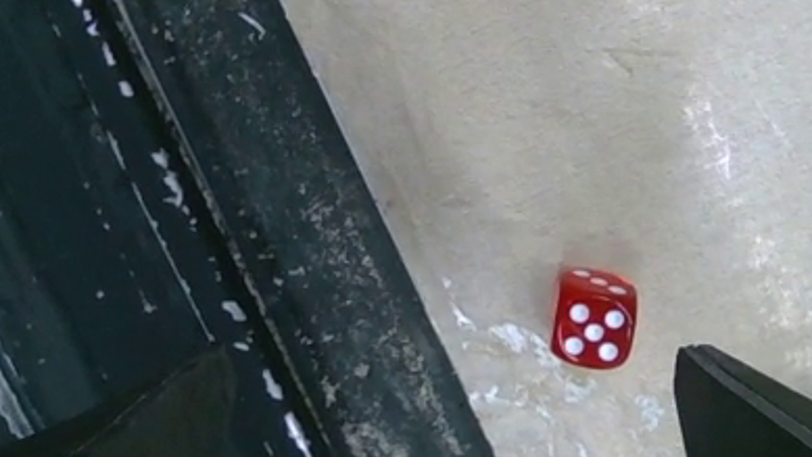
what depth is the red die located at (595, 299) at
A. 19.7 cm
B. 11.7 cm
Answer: A
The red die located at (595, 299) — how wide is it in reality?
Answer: 1.7 cm
